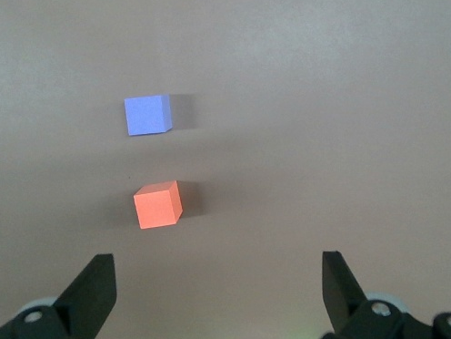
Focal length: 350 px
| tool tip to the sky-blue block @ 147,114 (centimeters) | 44.0 |
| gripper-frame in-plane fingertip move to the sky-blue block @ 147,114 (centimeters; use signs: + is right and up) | [-13.9, 3.7] |
